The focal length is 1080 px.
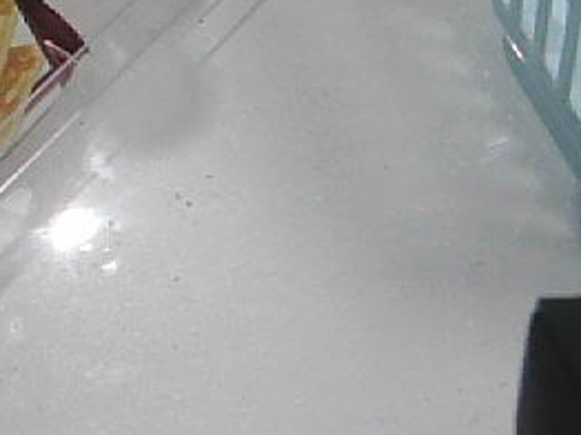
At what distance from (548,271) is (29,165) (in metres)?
0.20

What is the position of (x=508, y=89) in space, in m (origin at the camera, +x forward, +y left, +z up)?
(0.440, -0.088, 0.052)

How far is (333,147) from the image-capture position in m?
0.43

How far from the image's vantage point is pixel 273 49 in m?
0.45

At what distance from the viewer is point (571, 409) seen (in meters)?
0.10

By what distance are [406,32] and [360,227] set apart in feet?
0.32

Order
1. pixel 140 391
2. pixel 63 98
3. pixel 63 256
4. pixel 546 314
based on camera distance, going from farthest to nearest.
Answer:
pixel 63 98, pixel 63 256, pixel 140 391, pixel 546 314

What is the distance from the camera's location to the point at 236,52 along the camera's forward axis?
454 millimetres

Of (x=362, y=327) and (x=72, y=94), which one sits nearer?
(x=362, y=327)

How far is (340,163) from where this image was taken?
42.6cm

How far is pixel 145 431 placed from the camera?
376mm

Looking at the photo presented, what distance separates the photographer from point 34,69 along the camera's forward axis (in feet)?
1.36

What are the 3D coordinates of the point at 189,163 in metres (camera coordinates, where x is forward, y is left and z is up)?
(0.428, 0.040, 0.021)

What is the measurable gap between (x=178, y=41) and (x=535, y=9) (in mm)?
150

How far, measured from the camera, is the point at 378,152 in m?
0.43

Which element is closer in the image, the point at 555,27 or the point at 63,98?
the point at 555,27

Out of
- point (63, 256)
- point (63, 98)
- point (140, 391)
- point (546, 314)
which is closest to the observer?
point (546, 314)

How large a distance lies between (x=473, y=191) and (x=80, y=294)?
0.15m

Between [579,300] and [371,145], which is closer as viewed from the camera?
[579,300]

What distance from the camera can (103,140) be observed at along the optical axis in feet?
1.42

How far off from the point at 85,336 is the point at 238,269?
6.0 centimetres

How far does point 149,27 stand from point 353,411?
18.8 centimetres

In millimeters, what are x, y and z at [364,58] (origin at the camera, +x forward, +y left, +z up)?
(450, -31, 66)
